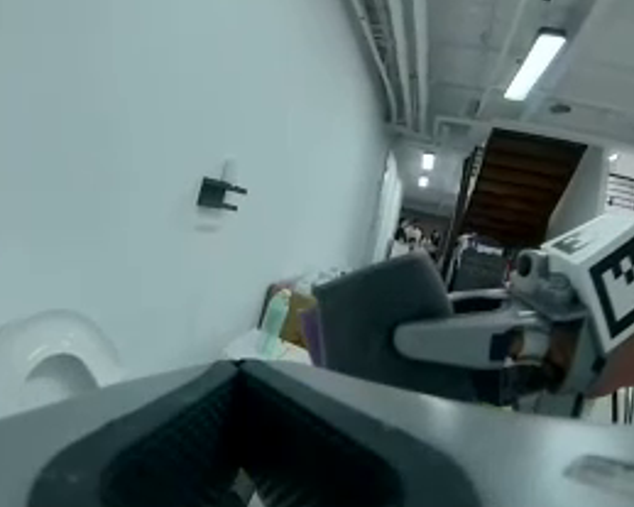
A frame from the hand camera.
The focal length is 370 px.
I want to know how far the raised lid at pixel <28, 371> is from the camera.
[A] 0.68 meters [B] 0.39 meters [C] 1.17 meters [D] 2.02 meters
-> [B]
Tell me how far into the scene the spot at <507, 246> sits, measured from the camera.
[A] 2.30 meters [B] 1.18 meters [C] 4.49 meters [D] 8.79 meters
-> [C]
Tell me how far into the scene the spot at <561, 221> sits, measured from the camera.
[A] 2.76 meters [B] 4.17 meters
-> [B]
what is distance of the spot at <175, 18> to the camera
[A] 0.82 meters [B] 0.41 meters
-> [A]
